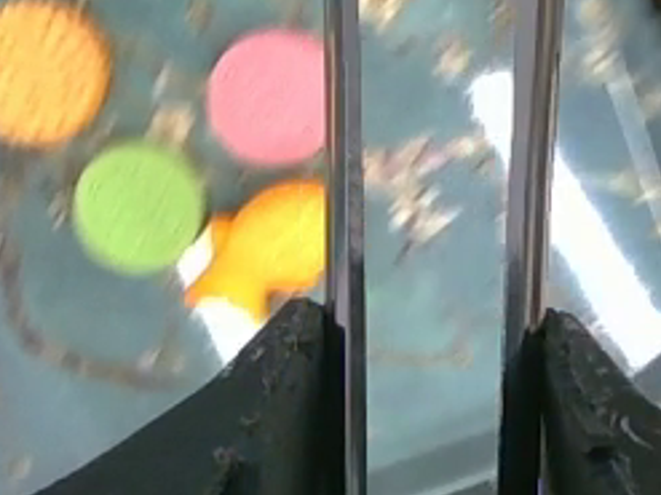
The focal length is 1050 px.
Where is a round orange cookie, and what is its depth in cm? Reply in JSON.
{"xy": [33, 65], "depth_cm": 34.5}
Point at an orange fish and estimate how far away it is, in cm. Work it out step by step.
Location: (271, 247)
Edge pixels: (247, 311), (279, 184)
Apparent size = √((279 − 247)² + (311 − 184)²) = 131 px
Physical size ≈ 4.6 cm
Depth = focal length × physical size / apparent size = 1050 × 4.6 / 131 = 36.9 cm
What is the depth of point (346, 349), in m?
0.12
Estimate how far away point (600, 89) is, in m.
0.37
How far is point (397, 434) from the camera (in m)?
0.38
